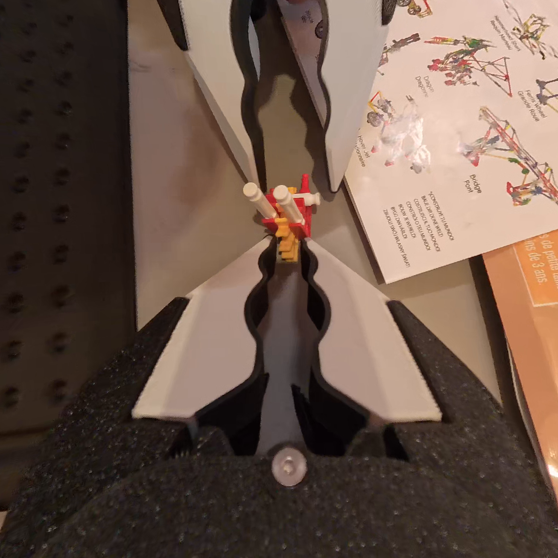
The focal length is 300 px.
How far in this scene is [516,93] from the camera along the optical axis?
0.14m

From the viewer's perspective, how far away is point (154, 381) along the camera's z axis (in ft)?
0.23

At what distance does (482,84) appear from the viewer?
149mm

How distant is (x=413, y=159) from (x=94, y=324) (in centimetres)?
17.6

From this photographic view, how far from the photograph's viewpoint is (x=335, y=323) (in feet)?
0.28

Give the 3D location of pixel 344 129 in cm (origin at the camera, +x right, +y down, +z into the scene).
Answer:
(2.8, -6.3, 12.4)

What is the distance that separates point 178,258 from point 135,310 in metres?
0.04

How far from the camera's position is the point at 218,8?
0.11 metres

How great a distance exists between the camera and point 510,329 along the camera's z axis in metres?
0.13

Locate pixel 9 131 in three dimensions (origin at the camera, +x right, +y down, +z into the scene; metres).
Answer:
(-0.152, -0.084, 0.177)

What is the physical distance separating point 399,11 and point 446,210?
12.4 cm

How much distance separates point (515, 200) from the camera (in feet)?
0.44

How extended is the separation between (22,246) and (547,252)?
0.25 meters

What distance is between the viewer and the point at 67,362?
145mm

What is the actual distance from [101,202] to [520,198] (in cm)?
20.9

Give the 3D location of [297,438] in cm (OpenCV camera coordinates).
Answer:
(0.9, 7.4, 14.2)

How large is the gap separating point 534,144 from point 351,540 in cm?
17.8

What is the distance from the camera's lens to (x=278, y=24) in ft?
0.64
